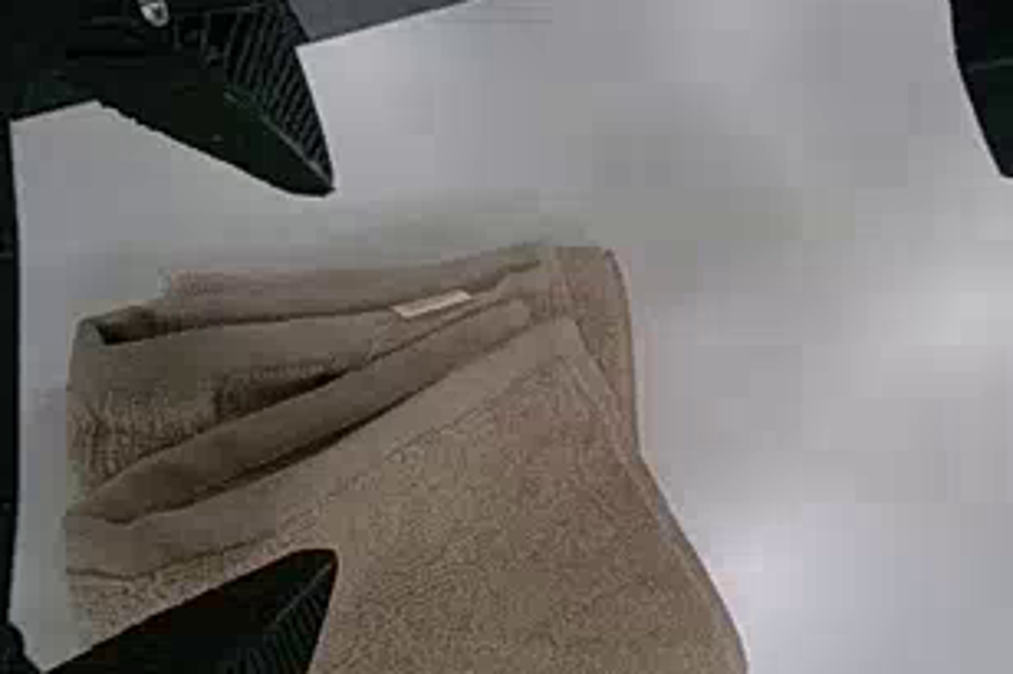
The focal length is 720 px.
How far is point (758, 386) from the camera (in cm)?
37.5
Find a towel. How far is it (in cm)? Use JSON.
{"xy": [485, 521], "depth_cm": 25.8}
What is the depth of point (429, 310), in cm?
25.7
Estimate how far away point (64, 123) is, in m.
0.21
